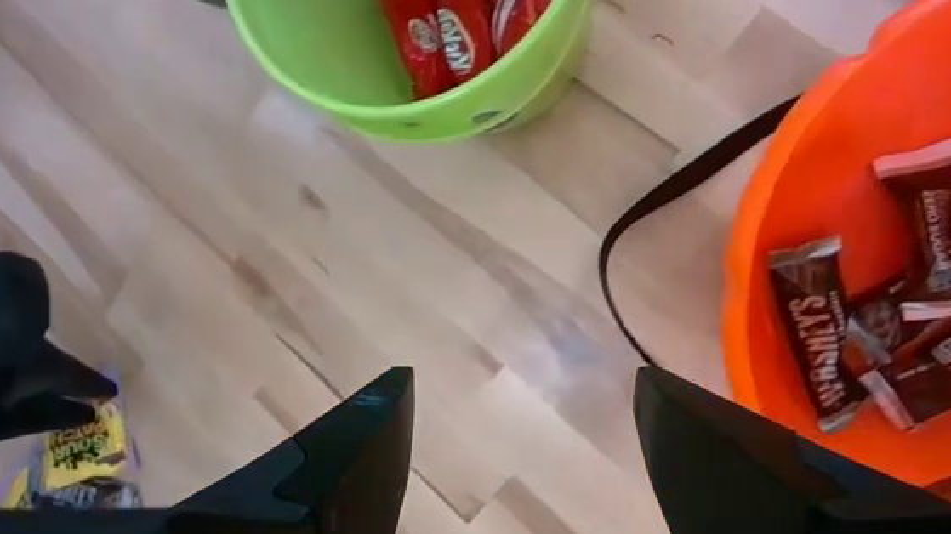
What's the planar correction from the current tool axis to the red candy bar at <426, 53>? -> 0.042 m left, then 0.076 m up.
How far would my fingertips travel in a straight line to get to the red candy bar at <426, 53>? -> Around 0.232 m.
